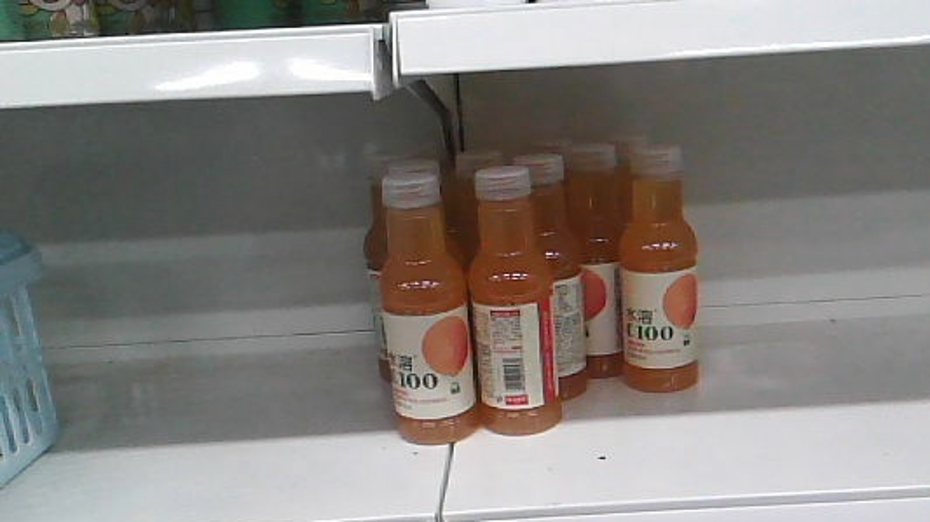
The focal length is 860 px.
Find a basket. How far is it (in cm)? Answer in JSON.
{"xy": [28, 419], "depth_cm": 65.4}
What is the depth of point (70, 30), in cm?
54.7
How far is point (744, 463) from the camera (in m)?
0.608
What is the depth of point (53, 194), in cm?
81.7
